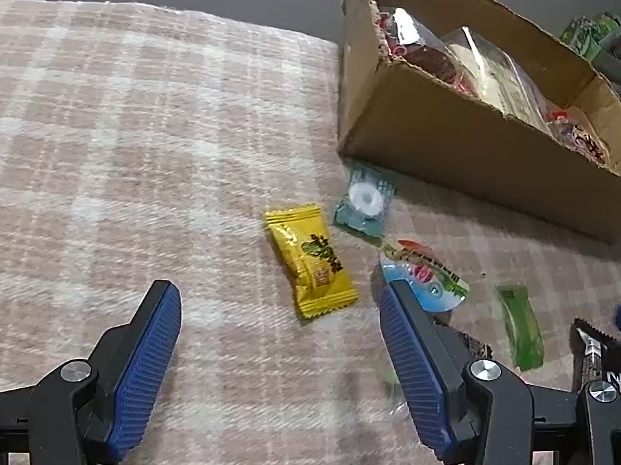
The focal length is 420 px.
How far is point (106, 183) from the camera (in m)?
0.167
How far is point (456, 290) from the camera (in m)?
0.161
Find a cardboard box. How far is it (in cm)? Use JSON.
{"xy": [400, 118], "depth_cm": 19.2}
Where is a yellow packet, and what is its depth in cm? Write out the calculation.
Pixel: (324, 287)
Endpoints: (292, 208), (331, 310)
Size in pixels = √((331 - 292)² + (310 - 208)²) = 109 px
True size ≈ 4.6 cm
Distance from the camera = focal length × true size / size in pixels = 420 × 4.6 / 109 = 17.7 cm
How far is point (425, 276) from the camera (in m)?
0.161
